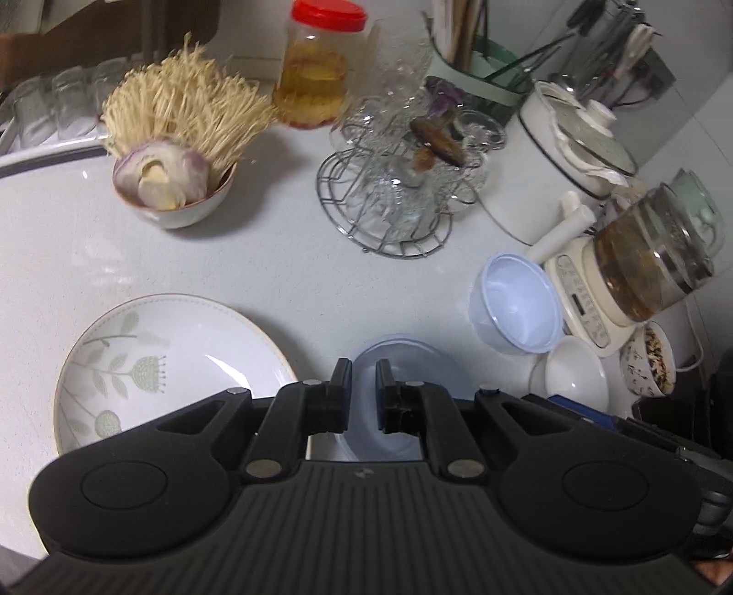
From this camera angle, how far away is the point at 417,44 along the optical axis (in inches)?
13.96

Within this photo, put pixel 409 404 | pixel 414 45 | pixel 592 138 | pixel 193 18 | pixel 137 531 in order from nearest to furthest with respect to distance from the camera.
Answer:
pixel 137 531 < pixel 409 404 < pixel 193 18 < pixel 592 138 < pixel 414 45

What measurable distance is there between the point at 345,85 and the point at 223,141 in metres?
0.214

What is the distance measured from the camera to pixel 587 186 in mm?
335

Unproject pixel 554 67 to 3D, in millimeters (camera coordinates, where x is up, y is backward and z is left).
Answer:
(359, -413, -307)

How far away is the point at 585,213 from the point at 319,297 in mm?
299

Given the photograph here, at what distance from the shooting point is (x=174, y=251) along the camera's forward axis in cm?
28.7

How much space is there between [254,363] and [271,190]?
20.1cm

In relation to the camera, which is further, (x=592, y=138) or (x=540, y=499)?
(x=592, y=138)

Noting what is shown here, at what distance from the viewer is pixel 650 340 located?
42.4 centimetres

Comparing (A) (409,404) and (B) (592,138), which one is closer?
(A) (409,404)

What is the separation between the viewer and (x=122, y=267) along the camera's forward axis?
26.1 centimetres

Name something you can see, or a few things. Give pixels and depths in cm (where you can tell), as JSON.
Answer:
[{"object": "floral plate", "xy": [161, 366], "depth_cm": 21.8}, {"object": "white bowl", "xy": [573, 375], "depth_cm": 35.8}, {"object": "clear plastic bowl", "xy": [403, 366]}, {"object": "light blue bowl", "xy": [518, 302], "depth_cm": 39.5}, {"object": "red-lidded jar", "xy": [316, 69], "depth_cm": 35.5}, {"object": "patterned cup", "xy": [648, 366], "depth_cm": 35.0}]

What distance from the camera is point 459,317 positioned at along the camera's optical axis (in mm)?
359

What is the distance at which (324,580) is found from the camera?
3.5 centimetres

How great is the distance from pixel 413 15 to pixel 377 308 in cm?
39.6

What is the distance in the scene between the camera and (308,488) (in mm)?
55

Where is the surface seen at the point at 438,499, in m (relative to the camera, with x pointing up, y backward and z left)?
(-0.037, -0.052, -0.013)
